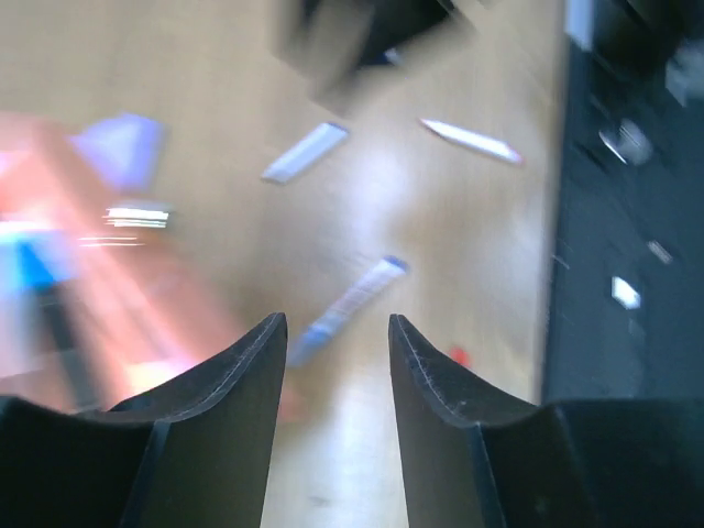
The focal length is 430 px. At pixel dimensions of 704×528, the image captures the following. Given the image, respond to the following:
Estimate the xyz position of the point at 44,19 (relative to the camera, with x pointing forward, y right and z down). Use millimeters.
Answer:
(495, -360, -290)

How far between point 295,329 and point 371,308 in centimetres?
7.0

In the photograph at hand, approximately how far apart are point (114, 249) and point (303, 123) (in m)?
0.266

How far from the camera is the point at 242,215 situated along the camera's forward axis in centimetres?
41.0

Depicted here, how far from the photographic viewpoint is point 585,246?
35.4cm

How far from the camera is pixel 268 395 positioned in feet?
0.372

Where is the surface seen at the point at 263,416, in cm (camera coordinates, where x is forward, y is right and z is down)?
(10.7, -2.3, 3.7)

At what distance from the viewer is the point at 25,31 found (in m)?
0.497

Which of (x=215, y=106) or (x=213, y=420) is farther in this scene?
(x=215, y=106)

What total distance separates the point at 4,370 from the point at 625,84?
1.568 ft

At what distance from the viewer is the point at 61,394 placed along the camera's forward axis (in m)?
0.200

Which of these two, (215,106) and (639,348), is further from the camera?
(215,106)

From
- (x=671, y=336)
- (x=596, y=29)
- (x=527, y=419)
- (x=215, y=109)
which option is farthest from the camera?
(x=215, y=109)

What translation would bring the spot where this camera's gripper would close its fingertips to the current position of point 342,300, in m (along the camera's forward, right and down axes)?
(0.231, -0.004, 0.009)

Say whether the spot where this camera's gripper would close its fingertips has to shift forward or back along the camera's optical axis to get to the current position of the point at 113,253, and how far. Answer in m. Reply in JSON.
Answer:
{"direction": "forward", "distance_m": 0.042}

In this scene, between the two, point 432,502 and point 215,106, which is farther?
point 215,106

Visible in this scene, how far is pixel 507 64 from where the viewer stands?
393 mm

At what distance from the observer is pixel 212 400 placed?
76mm

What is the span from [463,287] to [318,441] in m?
0.179

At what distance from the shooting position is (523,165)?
0.374 metres

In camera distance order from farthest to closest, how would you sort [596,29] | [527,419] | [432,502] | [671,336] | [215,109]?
[215,109] > [596,29] > [671,336] > [432,502] > [527,419]

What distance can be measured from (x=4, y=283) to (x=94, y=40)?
39.4 cm

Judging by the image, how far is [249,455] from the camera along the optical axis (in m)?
0.093

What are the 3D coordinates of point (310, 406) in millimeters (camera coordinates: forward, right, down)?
(369, -38, 118)

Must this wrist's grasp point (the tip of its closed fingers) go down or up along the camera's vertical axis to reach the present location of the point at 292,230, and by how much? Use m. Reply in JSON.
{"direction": "up", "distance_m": 0.055}

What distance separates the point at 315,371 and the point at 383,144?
0.214 m

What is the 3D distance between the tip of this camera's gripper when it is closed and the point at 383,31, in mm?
126
